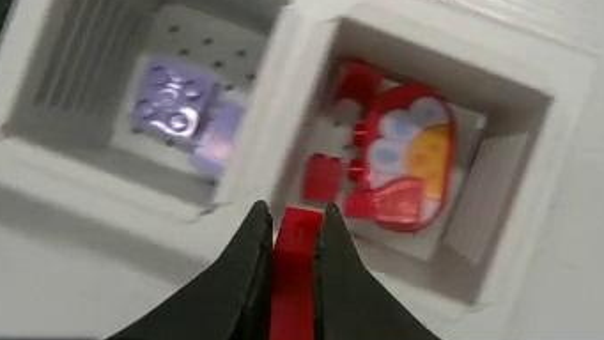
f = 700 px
To fit around the lilac purple lego @ (176, 91), the fingers should spread 32 mm.
The depth of the lilac purple lego @ (176, 91) is 309 mm.
